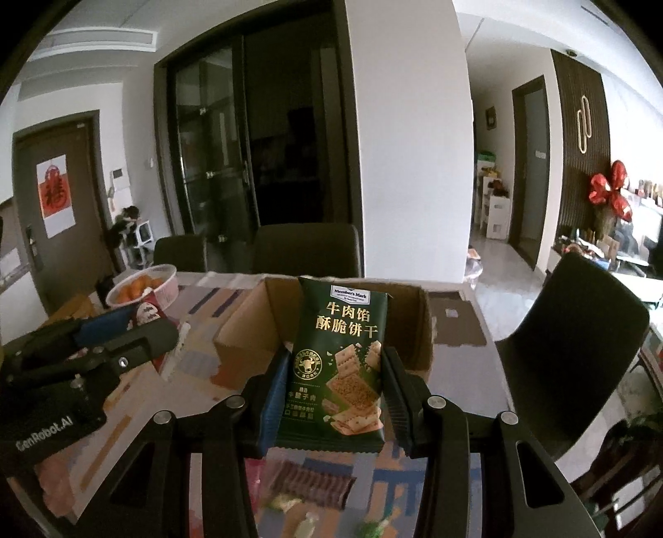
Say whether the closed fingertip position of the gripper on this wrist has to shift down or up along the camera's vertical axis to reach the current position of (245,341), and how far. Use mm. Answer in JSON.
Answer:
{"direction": "down", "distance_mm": 38}

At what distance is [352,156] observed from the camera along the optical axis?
1213 millimetres

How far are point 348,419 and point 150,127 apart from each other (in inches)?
92.98

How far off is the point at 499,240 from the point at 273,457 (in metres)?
3.675

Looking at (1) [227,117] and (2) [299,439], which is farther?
(1) [227,117]

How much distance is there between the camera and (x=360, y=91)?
3.363 ft

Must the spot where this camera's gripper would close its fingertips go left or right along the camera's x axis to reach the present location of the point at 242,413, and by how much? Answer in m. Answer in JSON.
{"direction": "left", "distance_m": 0.031}

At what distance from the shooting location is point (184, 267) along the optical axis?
0.883 meters

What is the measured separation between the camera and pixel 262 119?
136.7cm

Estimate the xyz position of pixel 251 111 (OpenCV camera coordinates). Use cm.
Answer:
(-55.2, -115.1, 133.7)

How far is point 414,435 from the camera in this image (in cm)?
6.5

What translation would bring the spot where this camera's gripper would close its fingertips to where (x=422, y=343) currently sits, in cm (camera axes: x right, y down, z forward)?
(10.0, 3.1, 14.9)

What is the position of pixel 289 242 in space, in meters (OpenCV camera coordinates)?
(-0.151, -0.141, 0.832)

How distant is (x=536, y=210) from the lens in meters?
2.259

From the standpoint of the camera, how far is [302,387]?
0.337 feet

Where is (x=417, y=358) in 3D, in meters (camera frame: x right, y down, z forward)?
(0.106, 0.093, 0.306)

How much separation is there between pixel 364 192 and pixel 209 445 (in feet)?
4.492

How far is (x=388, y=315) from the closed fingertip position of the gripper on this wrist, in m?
0.232

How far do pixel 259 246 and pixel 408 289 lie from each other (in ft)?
2.157

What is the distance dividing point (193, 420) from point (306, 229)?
788 millimetres

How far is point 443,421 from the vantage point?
0.065 meters

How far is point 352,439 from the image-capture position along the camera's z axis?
0.314ft

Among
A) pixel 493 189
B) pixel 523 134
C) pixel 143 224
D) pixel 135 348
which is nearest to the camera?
pixel 135 348

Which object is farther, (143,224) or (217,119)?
(143,224)

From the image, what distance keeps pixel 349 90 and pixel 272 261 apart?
0.984m

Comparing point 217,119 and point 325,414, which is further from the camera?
point 217,119

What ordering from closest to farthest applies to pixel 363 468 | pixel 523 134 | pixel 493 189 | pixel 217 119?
1. pixel 363 468
2. pixel 217 119
3. pixel 523 134
4. pixel 493 189
